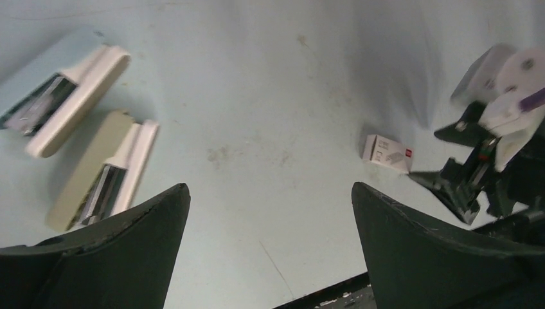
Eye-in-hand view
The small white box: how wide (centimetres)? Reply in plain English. The small white box is roughly 3 cm across.
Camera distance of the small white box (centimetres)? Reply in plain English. From where the picture was taken, the small white box is about 30 cm away.
